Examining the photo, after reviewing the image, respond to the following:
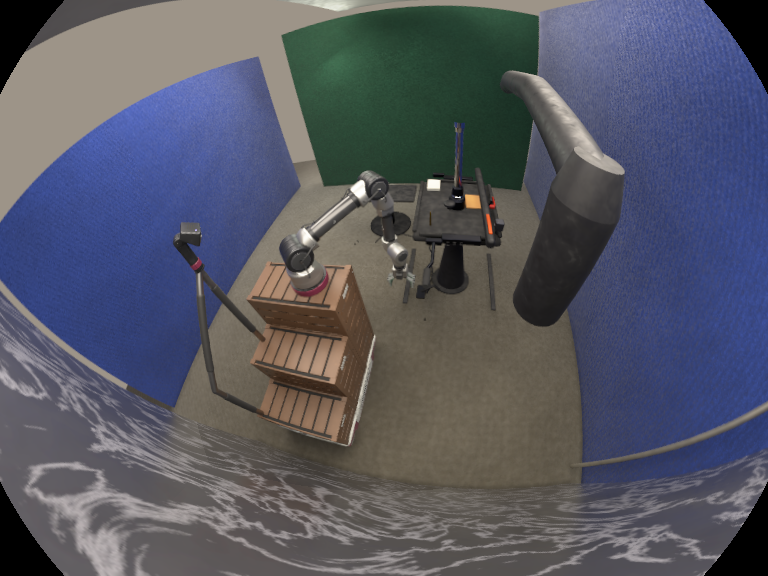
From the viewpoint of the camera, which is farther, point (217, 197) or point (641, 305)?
point (217, 197)

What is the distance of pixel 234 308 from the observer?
1.04 metres

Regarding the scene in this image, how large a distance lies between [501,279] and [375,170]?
2147 mm

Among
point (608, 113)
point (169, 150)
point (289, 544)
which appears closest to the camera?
point (289, 544)

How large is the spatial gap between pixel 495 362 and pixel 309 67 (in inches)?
137.06

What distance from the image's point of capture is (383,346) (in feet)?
6.13

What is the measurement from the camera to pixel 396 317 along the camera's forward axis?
2.01m

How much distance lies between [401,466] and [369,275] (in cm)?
157.6

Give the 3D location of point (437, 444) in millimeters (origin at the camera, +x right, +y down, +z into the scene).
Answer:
(332, 971, 1384)

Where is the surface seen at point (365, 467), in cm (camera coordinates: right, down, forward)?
(-11.5, 111.6, 134.3)

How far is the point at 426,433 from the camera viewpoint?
1440 mm

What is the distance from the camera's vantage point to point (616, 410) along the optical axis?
0.93 metres

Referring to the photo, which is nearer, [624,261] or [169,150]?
[624,261]

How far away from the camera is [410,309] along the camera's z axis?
203.6 cm

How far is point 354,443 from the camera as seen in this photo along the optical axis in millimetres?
1450

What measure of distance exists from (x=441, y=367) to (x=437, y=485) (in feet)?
2.64

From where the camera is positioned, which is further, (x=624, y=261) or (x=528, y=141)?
(x=528, y=141)

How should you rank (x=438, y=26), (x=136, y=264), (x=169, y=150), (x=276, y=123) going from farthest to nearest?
(x=276, y=123) → (x=438, y=26) → (x=169, y=150) → (x=136, y=264)

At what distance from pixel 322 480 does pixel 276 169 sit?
11.196 ft

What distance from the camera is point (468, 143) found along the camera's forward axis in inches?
102.83

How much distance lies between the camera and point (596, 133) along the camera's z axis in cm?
115.5

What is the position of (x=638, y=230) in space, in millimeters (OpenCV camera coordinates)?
(1382, -312, 898)

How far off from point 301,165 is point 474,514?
5021mm
